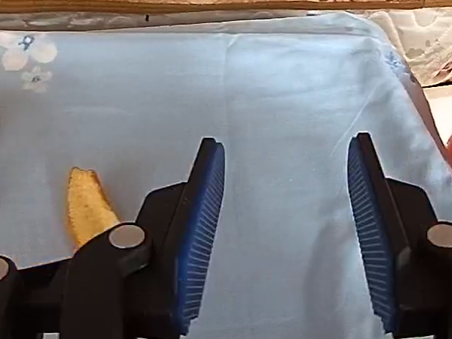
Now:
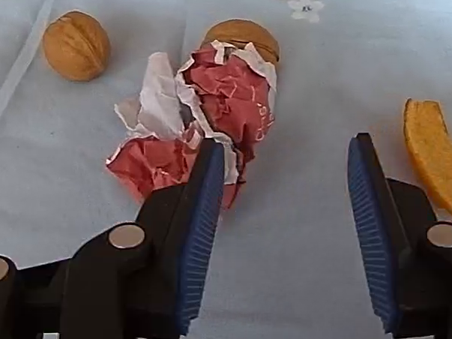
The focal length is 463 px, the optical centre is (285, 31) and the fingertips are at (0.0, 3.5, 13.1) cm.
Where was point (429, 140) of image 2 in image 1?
[89, 206]
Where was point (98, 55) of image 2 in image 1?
out of view
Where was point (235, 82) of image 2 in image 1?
out of view
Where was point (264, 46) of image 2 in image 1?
out of view
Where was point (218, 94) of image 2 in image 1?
out of view
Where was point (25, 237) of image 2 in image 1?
out of view
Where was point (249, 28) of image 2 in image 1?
out of view
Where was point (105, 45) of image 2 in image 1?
out of view
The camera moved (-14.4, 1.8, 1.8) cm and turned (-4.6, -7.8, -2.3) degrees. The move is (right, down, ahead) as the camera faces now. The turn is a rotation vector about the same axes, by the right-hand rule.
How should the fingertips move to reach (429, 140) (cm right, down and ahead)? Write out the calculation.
Match in image 1: (89, 206)
Lens distortion: too large to triangulate
Depth ≈ 20.8 cm
Right of the camera ≈ 6.9 cm
Down from the camera ≈ 5.2 cm
Offset = (right, down, depth) - fingertips = (6.9, 5.2, 20.8) - (0.0, 3.5, 13.1) = (6.9, 1.7, 7.7) cm
Is that point where the fingertips would close? no
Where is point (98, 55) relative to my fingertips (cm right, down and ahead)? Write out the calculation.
Match in image 1: out of view, so can't triangulate
Depth ≈ 21.1 cm
Right of the camera ≈ -9.0 cm
Down from the camera ≈ 1.2 cm
Offset = (right, down, depth) - fingertips = (-9.0, 1.2, 21.1) - (0.0, 3.5, 13.1) = (-9.0, -2.3, 8.0) cm
Is that point where the fingertips would close? no
